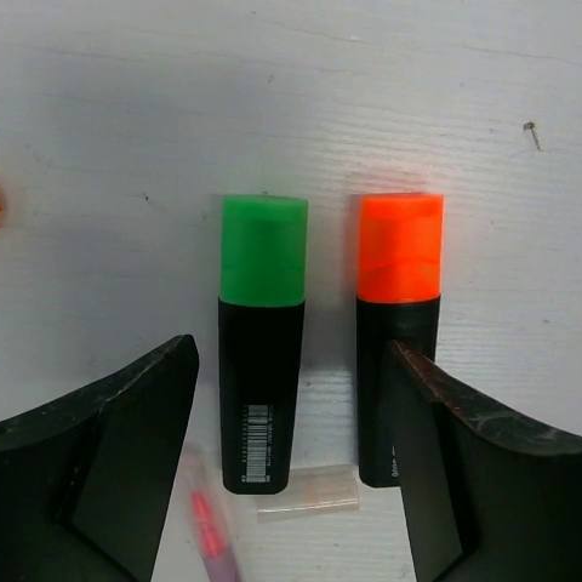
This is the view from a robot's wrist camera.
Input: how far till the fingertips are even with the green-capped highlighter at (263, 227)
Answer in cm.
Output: 2.3 cm
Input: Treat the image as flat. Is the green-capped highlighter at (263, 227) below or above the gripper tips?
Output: above
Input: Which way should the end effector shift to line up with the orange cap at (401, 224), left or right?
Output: right
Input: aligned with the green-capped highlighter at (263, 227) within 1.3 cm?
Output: no
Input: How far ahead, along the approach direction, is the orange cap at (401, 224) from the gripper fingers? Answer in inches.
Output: 1.0 in
